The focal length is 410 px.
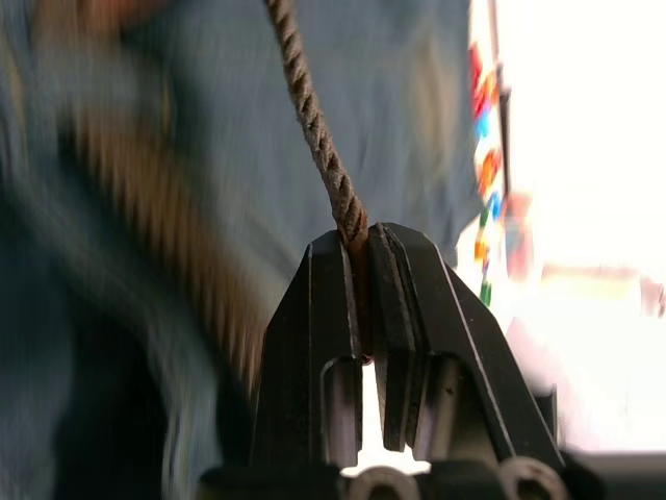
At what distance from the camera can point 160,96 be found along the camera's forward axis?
129 millimetres

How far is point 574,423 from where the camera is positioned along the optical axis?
30.30 inches

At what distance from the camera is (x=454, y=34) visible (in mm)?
395

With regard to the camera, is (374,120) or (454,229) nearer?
(374,120)

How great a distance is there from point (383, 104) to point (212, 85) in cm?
14.3

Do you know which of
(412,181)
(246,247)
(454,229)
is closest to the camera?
(246,247)

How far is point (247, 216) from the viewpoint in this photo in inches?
6.44

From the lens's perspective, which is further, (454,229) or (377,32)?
(454,229)

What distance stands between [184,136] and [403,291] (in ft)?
0.335

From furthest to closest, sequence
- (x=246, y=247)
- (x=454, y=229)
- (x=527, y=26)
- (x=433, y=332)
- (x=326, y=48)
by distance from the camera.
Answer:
(x=527, y=26) > (x=454, y=229) > (x=326, y=48) > (x=246, y=247) > (x=433, y=332)

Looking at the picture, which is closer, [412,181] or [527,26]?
[412,181]

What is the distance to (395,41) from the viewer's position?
27.4cm

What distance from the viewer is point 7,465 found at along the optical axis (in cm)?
9.6

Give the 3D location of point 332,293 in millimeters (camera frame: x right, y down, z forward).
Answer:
(0, 8, 69)

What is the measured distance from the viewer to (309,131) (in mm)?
81

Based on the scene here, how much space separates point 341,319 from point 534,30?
25.80 inches

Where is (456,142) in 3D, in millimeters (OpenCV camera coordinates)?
(119, -99, 401)

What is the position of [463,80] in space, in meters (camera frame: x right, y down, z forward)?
(0.133, -0.168, 0.422)

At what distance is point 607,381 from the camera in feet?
2.325

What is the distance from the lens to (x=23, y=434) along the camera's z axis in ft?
0.326

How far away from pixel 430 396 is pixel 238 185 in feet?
0.390

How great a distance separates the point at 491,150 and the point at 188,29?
1.704 ft

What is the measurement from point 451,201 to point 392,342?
350 mm
